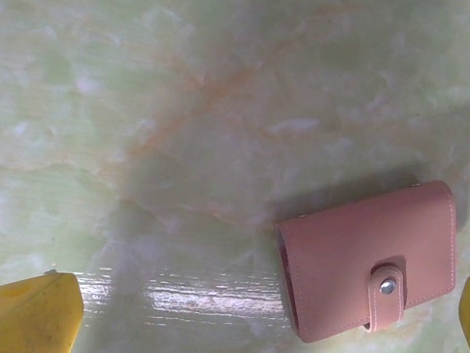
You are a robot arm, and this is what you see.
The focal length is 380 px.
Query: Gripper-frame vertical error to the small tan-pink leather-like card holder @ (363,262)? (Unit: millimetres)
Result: down by 84 mm
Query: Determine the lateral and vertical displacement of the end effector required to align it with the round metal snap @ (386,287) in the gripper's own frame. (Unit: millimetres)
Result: right by 66 mm; down by 99 mm
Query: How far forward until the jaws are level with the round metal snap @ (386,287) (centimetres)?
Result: around 8.1 cm
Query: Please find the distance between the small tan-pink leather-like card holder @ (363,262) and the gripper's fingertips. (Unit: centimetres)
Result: around 13.1 cm
